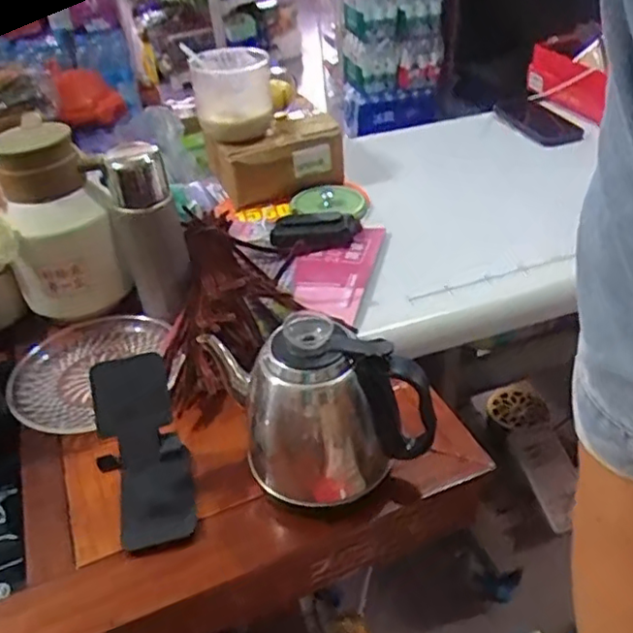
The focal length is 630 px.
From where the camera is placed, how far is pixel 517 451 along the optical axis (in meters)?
1.35

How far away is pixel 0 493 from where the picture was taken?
0.63m

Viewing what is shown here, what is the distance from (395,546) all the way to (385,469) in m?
0.09

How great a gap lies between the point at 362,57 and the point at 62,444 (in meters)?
2.28

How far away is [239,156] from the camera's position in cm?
84.1

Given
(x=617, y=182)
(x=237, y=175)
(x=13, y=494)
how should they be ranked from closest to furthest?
(x=617, y=182), (x=13, y=494), (x=237, y=175)

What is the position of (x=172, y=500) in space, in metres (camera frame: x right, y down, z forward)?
(-0.129, 0.164, 0.566)

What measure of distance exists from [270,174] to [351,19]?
193.6 centimetres

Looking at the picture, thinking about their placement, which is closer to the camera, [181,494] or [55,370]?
[181,494]

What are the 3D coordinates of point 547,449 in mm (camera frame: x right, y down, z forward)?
(490, 282, 1345)

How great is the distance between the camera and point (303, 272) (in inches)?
29.95

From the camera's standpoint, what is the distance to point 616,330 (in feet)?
0.98

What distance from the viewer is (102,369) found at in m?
0.55

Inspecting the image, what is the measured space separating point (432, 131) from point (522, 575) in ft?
2.65

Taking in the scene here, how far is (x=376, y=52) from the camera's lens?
95.55 inches

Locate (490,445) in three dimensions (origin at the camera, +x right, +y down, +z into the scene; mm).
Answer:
(395, 291, 1433)

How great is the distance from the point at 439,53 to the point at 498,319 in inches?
80.13

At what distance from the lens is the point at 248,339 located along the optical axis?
2.113 ft

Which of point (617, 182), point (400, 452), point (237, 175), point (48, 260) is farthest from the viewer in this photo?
point (237, 175)

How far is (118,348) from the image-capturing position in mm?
755

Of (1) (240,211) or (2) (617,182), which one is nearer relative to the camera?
(2) (617,182)

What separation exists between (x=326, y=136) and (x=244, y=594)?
1.976 feet

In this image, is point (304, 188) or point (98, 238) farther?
point (304, 188)
